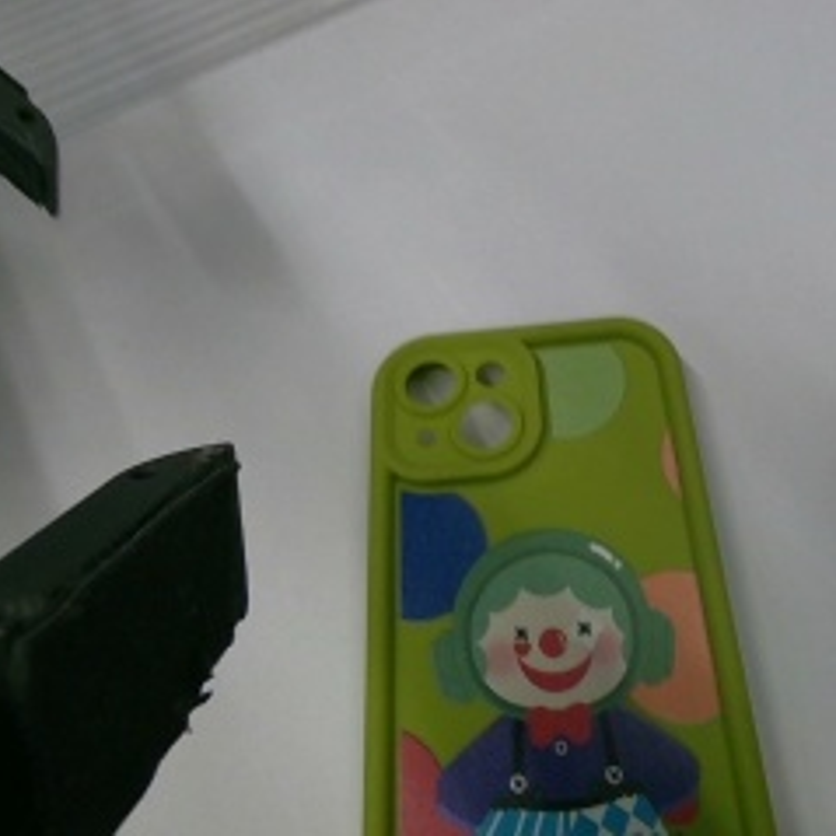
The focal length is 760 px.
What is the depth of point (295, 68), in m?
0.26
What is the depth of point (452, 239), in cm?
22.0
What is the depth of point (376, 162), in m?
0.24
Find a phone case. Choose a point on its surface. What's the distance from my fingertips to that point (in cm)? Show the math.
Where the fingertips would meet: at (587, 474), depth ≈ 11.2 cm
Phone case: at (561, 722), depth ≈ 14.6 cm
Forward = object depth - fingertip depth = 14.6 - 11.2 = 3.4 cm
Right of the fingertips ≈ -0.2 cm
Down from the fingertips ≈ 5.0 cm
Total distance = sqrt(forward^2 + right^2 + down^2) = sqrt(3.4^2 + (-0.2)^2 + 5.0^2) = 6.0 cm
